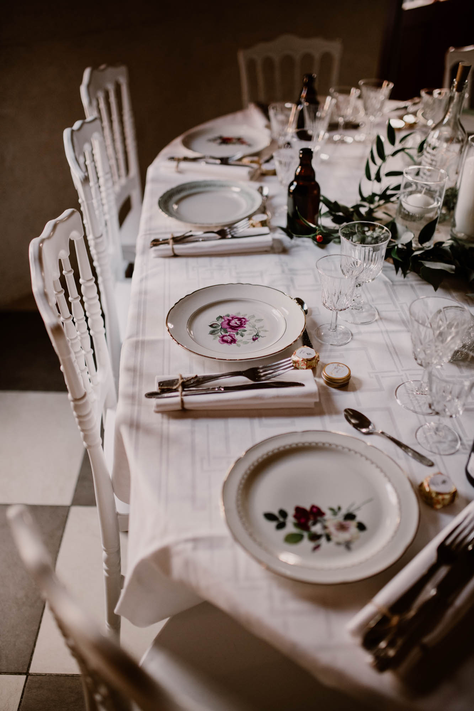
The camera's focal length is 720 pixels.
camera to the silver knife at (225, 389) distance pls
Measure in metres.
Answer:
1.024 metres
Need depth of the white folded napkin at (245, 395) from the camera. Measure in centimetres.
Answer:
101.0 centimetres
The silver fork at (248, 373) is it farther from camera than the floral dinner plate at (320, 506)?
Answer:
Yes
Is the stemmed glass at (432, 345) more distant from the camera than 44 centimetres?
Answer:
Yes
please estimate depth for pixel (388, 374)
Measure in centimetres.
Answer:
108.3 centimetres
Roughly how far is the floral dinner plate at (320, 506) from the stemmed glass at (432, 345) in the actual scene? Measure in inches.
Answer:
10.8 inches
